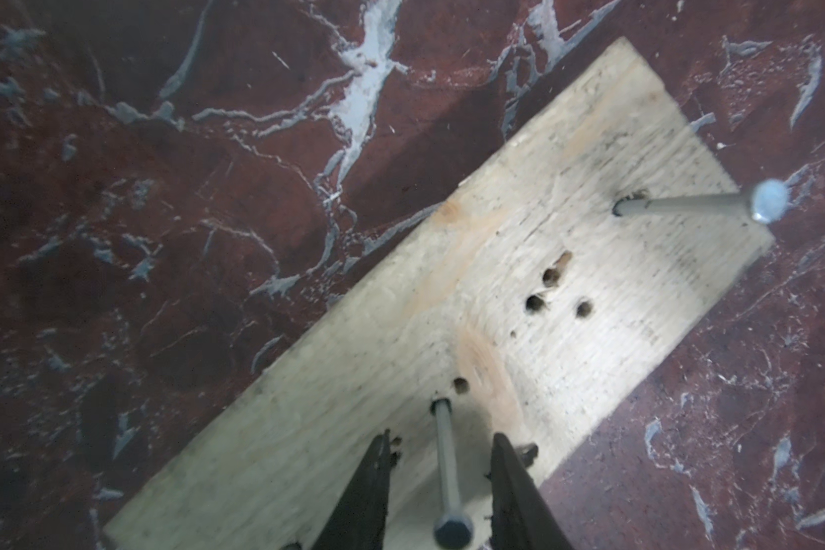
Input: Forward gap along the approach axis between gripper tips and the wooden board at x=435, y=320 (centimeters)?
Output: approximately 1.8 centimeters
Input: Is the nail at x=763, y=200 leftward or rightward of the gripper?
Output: right
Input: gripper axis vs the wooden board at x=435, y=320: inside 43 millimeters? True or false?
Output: true
